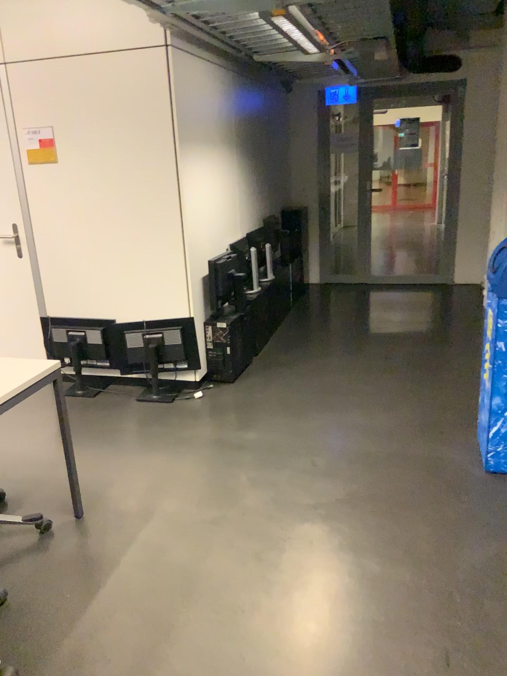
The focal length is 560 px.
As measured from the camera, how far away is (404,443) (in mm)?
2941

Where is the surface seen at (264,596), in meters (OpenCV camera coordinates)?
(0.04, 0.93, 1.97)

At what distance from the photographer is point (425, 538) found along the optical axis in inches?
87.5

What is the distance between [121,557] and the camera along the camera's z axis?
2.20m

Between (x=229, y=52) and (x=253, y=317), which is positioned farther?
(x=253, y=317)

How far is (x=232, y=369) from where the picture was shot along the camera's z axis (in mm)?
3850

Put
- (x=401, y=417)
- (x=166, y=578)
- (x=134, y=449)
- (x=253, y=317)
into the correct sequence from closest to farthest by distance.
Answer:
(x=166, y=578) → (x=134, y=449) → (x=401, y=417) → (x=253, y=317)

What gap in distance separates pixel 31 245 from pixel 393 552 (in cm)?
295

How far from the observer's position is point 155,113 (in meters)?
3.27

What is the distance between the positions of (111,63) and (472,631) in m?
3.27

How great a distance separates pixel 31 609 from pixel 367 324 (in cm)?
357

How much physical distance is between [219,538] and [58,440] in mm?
1303

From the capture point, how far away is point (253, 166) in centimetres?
478

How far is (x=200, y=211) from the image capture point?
3660 mm

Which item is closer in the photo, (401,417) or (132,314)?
(401,417)

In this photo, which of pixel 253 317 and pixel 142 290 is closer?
pixel 142 290

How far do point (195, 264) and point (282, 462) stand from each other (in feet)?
4.69

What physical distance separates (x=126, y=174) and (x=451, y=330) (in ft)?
9.38

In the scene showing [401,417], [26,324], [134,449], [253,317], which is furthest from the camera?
[253,317]

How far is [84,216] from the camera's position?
3.60 metres

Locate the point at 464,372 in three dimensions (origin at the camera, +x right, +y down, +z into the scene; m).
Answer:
(1.45, 0.28, 3.83)

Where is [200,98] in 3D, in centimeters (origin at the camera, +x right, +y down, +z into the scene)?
(-33, -147, 356)

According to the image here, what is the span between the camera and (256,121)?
4789 mm
